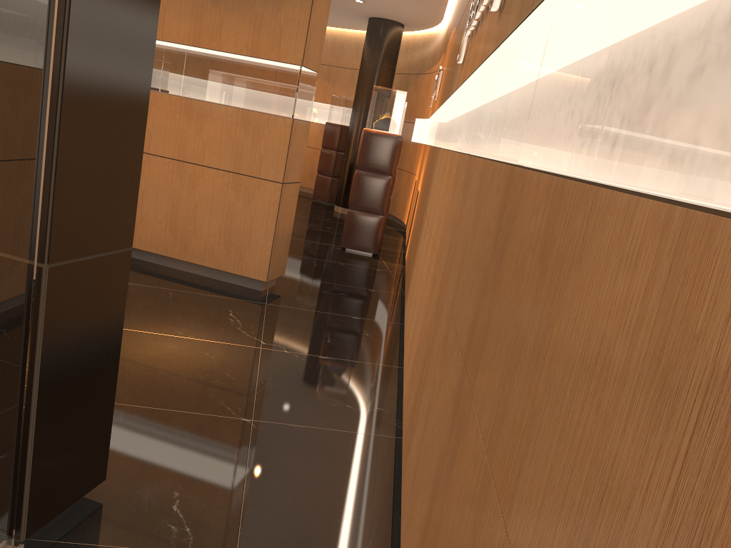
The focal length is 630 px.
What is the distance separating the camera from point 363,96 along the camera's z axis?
10.7 m

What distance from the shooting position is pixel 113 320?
6.96ft

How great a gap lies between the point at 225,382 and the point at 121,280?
147 cm

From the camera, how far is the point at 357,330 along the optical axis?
4.82 metres

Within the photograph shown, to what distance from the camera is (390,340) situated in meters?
4.74

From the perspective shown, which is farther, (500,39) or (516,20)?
(500,39)

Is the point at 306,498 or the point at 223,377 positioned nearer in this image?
the point at 306,498

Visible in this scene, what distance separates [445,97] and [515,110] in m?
4.17

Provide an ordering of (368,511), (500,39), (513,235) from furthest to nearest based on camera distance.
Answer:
(368,511) > (500,39) > (513,235)

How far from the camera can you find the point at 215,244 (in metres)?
5.32

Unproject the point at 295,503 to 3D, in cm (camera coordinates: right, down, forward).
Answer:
(-27, 91, 250)

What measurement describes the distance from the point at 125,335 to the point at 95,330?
6.24ft

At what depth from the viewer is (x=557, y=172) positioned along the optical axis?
108 centimetres

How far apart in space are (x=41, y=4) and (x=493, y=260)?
126 cm

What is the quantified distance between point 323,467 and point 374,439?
1.36ft

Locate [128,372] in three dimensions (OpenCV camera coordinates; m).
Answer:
(-1.25, 0.52, 3.35)

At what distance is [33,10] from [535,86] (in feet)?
3.93

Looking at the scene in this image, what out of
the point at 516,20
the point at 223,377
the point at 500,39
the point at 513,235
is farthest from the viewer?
the point at 223,377

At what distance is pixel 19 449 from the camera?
186 centimetres

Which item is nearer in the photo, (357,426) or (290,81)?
(357,426)

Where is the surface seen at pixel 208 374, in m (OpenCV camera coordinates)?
(-0.87, 0.56, 3.51)

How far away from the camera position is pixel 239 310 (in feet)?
15.5

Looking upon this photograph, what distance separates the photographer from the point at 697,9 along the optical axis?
0.64 m
